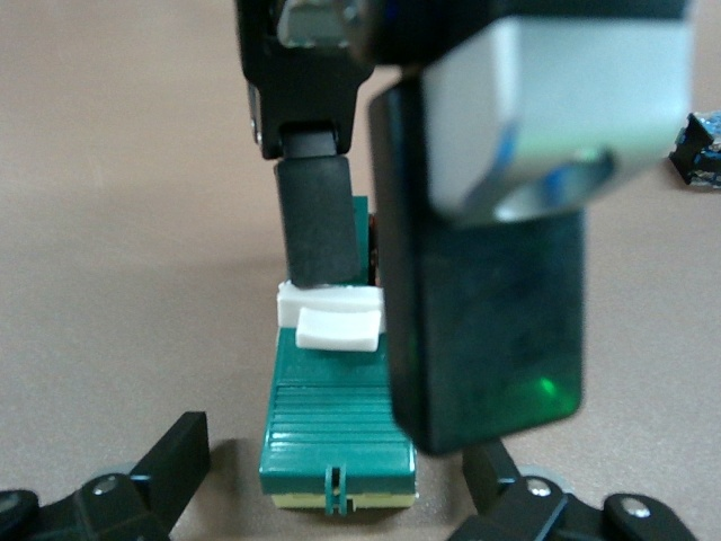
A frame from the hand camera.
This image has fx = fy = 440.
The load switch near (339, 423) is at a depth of 4.9 inches.
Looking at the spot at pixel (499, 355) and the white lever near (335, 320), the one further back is the white lever near (335, 320).
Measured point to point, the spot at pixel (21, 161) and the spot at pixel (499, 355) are 13.1 inches apart.
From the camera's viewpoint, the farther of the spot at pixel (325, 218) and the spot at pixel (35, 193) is the spot at pixel (35, 193).
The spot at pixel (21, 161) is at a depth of 11.0 inches.
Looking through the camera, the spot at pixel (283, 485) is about 4.7 inches away.
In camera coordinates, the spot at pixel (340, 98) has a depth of 5.0 inches.
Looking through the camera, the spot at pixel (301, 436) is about 4.8 inches away.
